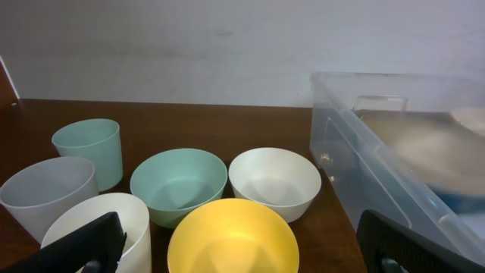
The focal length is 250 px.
Input: What's the spacing between the jaw tips and the white bowl seen at (x=275, y=178)? Roughly is fine.
Output: 29 centimeters
Input: What's the left-right and up-down distance between where the gripper is pointing and the yellow bowl seen at (x=233, y=238)? Roughly is fine.
Output: 1 centimeter to the left and 16 centimeters down
Input: gripper has to go left to reach the white cup seen at (x=54, y=184)?
Output: yes
Input: Robot self-check: advance 7 centimeters in gripper direction; still short of the white cup seen at (x=54, y=184)?
Output: yes
Input: How far in the gripper's pointing direction does the yellow bowl seen at (x=233, y=238) lie beyond the fingertips? Roughly is fine.
Output: 13 centimeters
